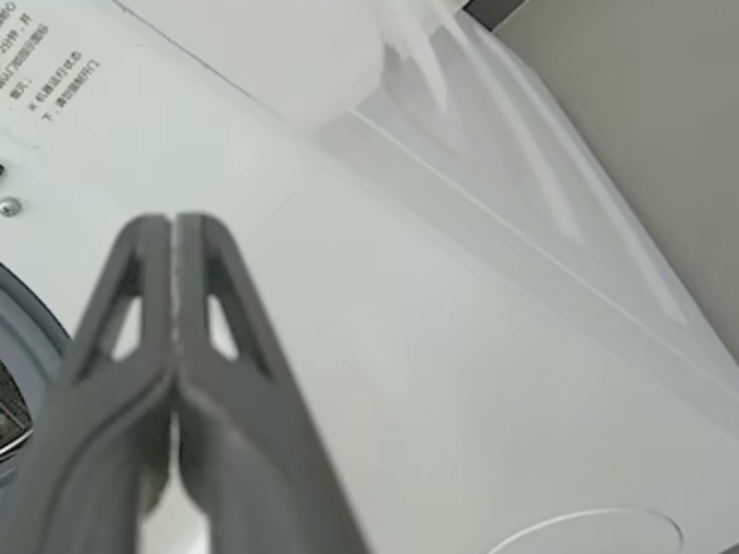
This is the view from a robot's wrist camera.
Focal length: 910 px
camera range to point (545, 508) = 50.5 centimeters
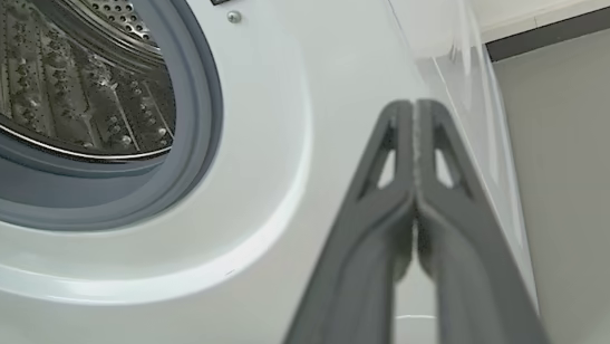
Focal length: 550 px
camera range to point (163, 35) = 37.9 centimeters
